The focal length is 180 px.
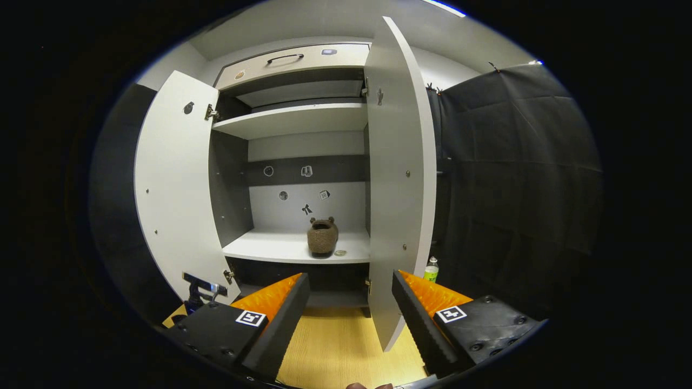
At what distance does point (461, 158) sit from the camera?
3.096 ft

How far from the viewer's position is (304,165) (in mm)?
675

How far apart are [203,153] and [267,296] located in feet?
1.519

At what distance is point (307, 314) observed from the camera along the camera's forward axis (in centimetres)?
50.3

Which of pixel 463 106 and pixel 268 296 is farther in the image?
pixel 463 106

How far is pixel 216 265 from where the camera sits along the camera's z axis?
36.6cm

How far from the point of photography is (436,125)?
42.80 inches

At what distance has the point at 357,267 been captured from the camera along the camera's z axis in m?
0.678

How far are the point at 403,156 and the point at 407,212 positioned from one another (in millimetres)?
77

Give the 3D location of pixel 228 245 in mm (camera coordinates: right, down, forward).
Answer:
(-405, 180, 477)

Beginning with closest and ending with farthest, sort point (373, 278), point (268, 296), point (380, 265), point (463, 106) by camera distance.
point (268, 296), point (380, 265), point (373, 278), point (463, 106)

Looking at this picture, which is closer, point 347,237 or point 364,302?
point 364,302

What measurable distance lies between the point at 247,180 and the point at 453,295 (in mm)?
777

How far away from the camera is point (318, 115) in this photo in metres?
0.435

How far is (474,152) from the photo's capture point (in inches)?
32.28

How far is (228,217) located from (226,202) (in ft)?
0.191

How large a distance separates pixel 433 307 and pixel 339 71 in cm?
57.9

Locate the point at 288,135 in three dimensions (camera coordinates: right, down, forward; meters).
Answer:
(-0.243, -0.297, 0.650)

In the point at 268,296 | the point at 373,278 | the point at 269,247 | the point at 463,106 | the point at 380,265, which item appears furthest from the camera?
the point at 463,106

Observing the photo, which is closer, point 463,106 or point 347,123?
point 347,123

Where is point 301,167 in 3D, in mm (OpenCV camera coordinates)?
(-184, -143, 676)

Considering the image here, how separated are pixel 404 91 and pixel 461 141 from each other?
1070 mm

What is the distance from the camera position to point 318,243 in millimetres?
437
